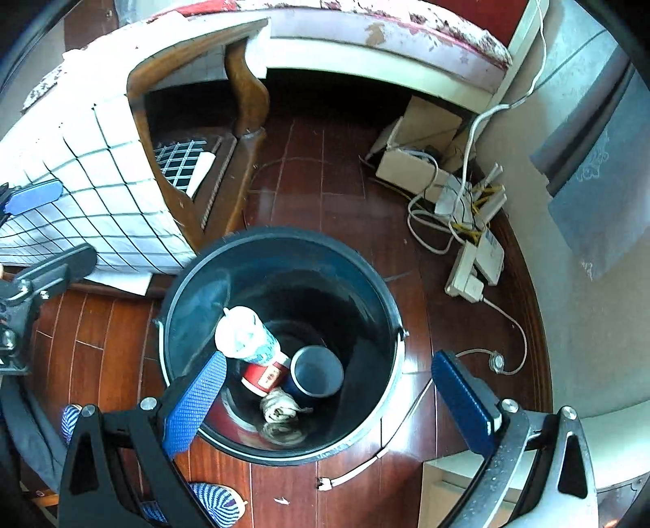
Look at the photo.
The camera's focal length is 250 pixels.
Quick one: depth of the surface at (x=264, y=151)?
around 67.7 centimetres

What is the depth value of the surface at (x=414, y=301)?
around 52.3 centimetres

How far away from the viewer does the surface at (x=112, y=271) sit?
around 32.1 centimetres

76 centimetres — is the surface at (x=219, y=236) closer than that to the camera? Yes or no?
yes

